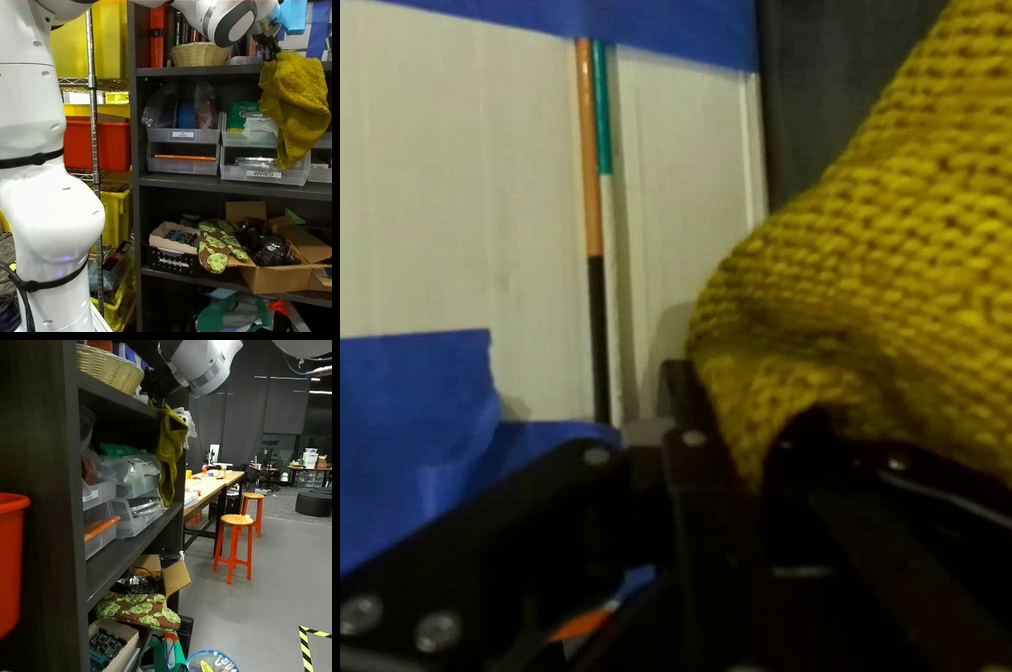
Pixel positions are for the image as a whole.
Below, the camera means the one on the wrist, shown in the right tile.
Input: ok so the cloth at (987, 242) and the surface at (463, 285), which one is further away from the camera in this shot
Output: surface at (463, 285)
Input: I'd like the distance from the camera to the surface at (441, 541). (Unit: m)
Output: 0.093
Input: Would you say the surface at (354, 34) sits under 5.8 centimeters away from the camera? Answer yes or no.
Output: No
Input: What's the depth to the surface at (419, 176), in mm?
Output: 141
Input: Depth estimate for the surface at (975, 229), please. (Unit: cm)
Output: 12.1
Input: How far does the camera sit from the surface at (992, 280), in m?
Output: 0.119
